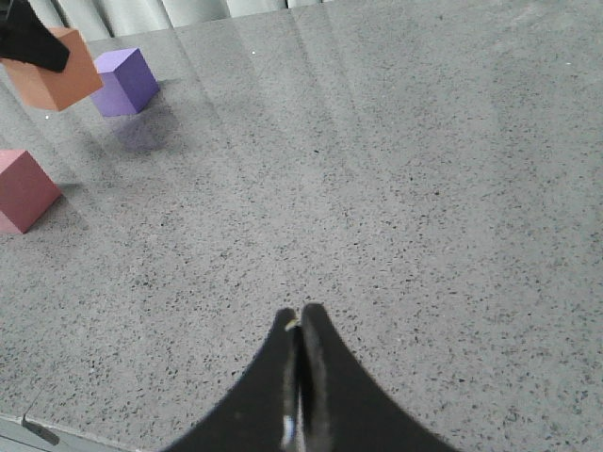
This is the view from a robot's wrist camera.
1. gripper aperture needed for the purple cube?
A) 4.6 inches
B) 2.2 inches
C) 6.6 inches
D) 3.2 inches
D
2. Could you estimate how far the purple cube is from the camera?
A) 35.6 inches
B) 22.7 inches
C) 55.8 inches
B
